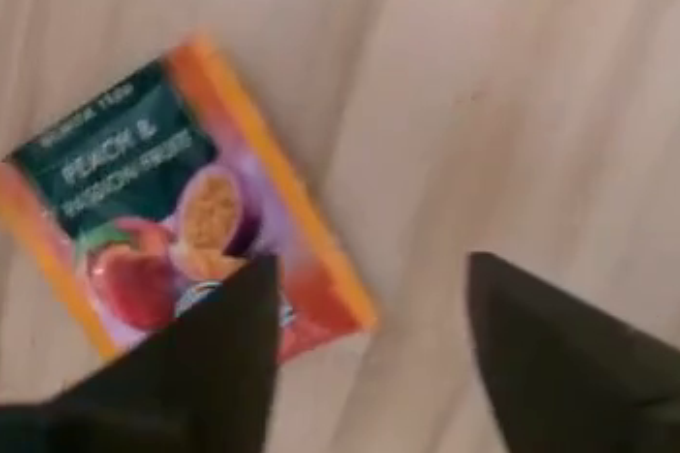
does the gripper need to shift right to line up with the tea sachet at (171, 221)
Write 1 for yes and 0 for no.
0

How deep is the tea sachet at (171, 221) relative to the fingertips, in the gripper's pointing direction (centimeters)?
That'd be 3.1 cm.

